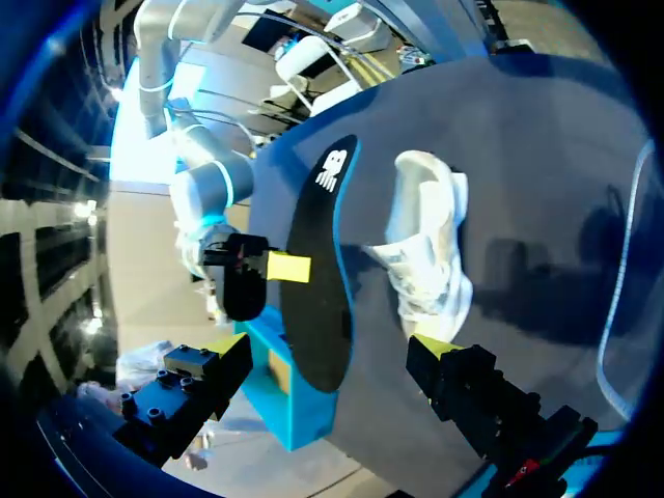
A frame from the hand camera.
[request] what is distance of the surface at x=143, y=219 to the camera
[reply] 1.55 m.
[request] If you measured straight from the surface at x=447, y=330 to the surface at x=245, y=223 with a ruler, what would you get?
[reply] 2.23 m.
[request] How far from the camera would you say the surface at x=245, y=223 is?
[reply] 2.17 m.
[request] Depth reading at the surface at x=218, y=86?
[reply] 1.52 m.
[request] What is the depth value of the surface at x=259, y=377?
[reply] 0.72 m.
